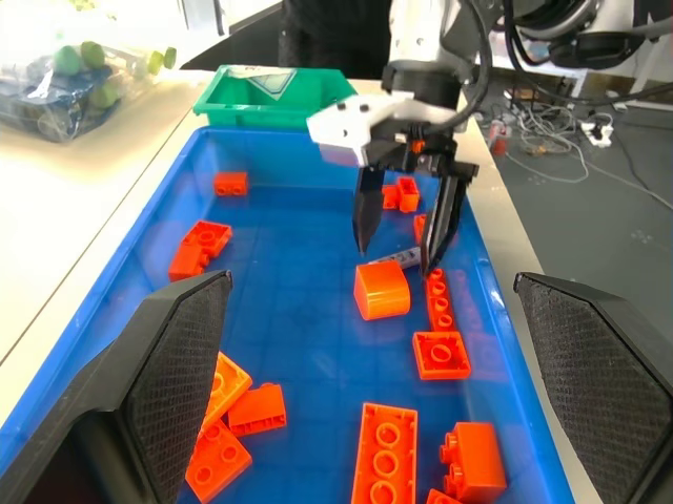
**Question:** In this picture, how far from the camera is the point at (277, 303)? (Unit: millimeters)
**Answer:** Approximately 297mm.

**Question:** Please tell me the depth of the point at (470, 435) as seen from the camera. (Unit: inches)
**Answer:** That's 7.9in.

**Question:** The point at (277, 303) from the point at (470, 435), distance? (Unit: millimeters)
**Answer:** It's about 154mm.

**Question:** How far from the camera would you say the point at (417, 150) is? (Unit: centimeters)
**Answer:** It's 25.3cm away.

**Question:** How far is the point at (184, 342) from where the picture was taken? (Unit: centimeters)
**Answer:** Roughly 7.3cm from the viewpoint.

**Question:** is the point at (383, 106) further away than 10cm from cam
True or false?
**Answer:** True

